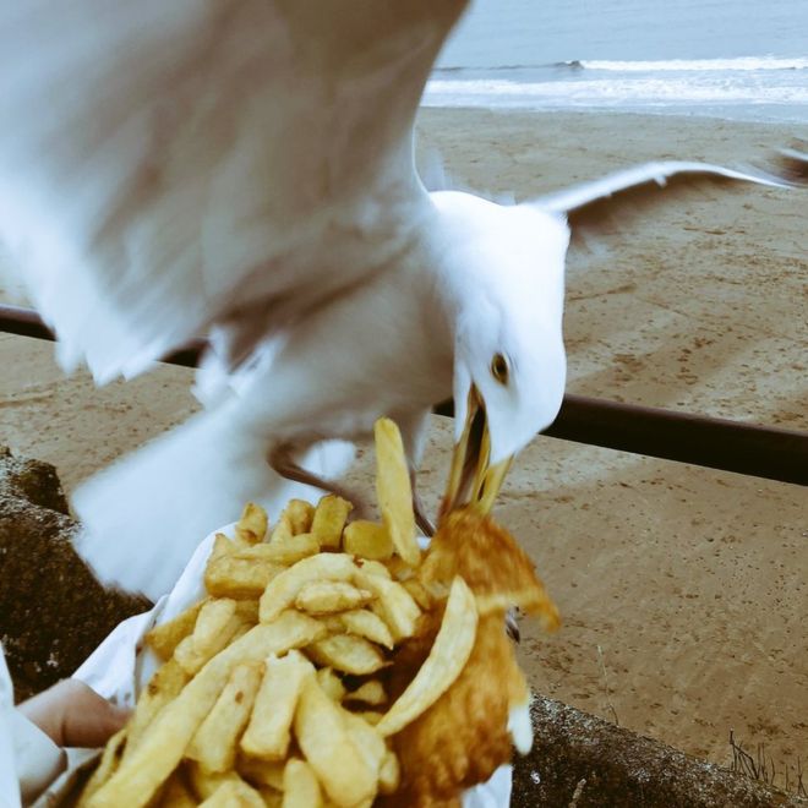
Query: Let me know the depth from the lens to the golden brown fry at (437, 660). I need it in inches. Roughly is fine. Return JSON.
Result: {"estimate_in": 23}
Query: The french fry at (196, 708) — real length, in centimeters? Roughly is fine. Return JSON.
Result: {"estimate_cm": 12}
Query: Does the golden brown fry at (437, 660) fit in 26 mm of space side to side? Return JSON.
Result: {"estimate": true}
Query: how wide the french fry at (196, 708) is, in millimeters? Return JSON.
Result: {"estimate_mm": 14}
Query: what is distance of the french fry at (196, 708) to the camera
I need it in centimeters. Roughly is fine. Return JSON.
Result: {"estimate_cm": 58}
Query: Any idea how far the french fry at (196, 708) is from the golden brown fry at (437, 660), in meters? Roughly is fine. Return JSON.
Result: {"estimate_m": 0.11}
